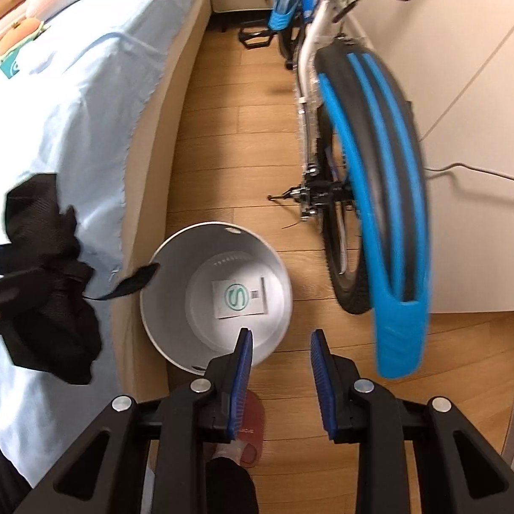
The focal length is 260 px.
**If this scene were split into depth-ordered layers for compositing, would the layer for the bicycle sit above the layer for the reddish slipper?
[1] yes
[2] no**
[1]

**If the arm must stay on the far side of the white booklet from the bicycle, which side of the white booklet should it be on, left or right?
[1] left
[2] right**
[1]

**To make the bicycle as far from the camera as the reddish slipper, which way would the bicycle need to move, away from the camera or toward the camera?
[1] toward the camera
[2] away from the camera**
[2]

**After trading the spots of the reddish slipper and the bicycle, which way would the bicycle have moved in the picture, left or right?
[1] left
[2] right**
[1]

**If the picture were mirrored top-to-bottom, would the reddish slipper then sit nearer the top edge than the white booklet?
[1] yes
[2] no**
[1]

